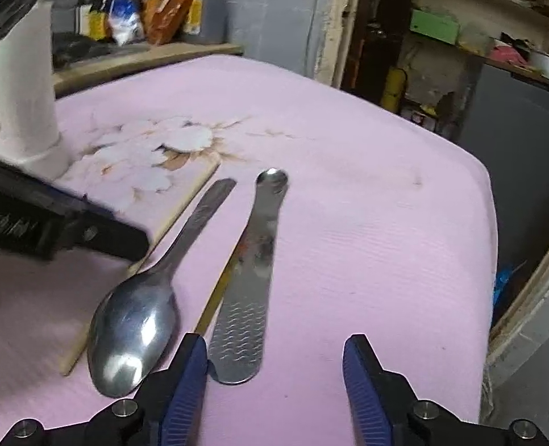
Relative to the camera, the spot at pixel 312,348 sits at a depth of 131 mm.
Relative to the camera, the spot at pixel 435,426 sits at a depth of 63 mm.
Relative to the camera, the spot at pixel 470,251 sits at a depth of 209 mm.
